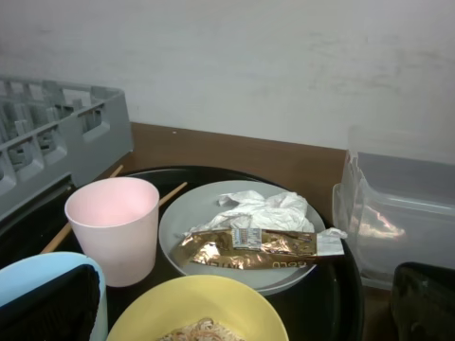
Question: Give me the side offset to the yellow bowl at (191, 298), measured from the fingertips. (Unit: inches) Number only. Use signs: + is right.
Answer: -1.7

Question: How far is the yellow bowl beyond where the jaws currently end, along the gripper axis (inches)? Number only.
Answer: 4.4

Question: I want to point straight at the yellow bowl. In my camera view, up or down?
Answer: down

